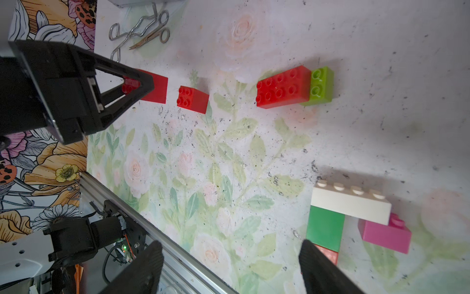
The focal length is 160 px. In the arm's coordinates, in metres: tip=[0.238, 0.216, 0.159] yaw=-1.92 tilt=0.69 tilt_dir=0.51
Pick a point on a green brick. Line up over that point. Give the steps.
Green brick: at (325, 221)
Where the gripper would land: (290, 191)
Offset right in the image ≈ 0.043 m
Offset up in the image ≈ -0.017 m
Image right, in the arm's axes = (cos(yaw), sin(yaw)) = (cos(-1.92), sin(-1.92)) = (-0.342, -0.940)
Image up, in the arm's axes = (-sin(yaw), cos(yaw)) = (0.940, -0.342)
Move = offset right × image right + offset up × image up = 0.043 × (-0.342, -0.940) + (-0.017) × (0.940, -0.342) = (-0.031, -0.035) m
New position = tip + move = (0.238, 0.216) + (-0.031, -0.035) = (0.207, 0.181) m
Distance to move = √((-0.031)² + (-0.035)²) = 0.047 m
Lined up already (within 0.02 m)? 0.047 ≥ 0.02, so no
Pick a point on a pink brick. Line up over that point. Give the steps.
Pink brick: at (392, 236)
Where the gripper would land: (290, 191)
Offset right in the image ≈ 0.094 m
Offset up in the image ≈ -0.019 m
Image right, in the arm's axes = (cos(yaw), sin(yaw)) = (cos(-1.92), sin(-1.92)) = (-0.342, -0.940)
Image up, in the arm's axes = (-sin(yaw), cos(yaw)) = (0.940, -0.342)
Move = offset right × image right + offset up × image up = 0.094 × (-0.342, -0.940) + (-0.019) × (0.940, -0.342) = (-0.050, -0.082) m
New position = tip + move = (0.238, 0.216) + (-0.050, -0.082) = (0.188, 0.134) m
Distance to move = √((-0.050)² + (-0.082)²) = 0.096 m
Lined up already (within 0.02 m)? 0.096 ≥ 0.02, so no
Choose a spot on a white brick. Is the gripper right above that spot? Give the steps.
White brick: at (356, 203)
Where the gripper would land: (290, 191)
Offset right in the image ≈ 0.068 m
Offset up in the image ≈ 0.004 m
Image right, in the arm's axes = (cos(yaw), sin(yaw)) = (cos(-1.92), sin(-1.92)) = (-0.342, -0.940)
Image up, in the arm's axes = (-sin(yaw), cos(yaw)) = (0.940, -0.342)
Move = offset right × image right + offset up × image up = 0.068 × (-0.342, -0.940) + 0.004 × (0.940, -0.342) = (-0.019, -0.065) m
New position = tip + move = (0.238, 0.216) + (-0.019, -0.065) = (0.219, 0.151) m
Distance to move = √((-0.019)² + (-0.065)²) = 0.068 m
Lined up (within 0.02 m)? 0.068 ≥ 0.02, so no
